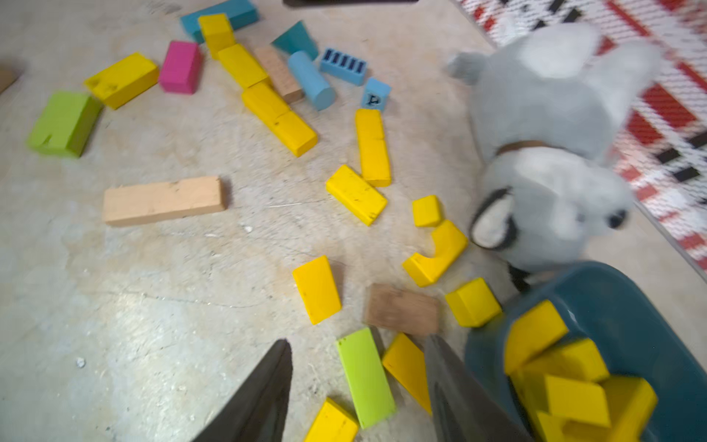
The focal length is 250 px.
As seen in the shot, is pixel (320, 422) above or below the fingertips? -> Below
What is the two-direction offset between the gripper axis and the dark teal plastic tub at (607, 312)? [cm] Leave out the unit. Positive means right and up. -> +23.0, -8.6
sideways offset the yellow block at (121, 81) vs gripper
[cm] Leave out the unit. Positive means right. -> -24.0
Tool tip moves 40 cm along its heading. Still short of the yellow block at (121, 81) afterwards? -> No
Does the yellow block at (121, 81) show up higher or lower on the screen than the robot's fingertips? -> Higher
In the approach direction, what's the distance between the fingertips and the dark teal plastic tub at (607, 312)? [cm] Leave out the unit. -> 10.6
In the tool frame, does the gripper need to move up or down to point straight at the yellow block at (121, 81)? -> up
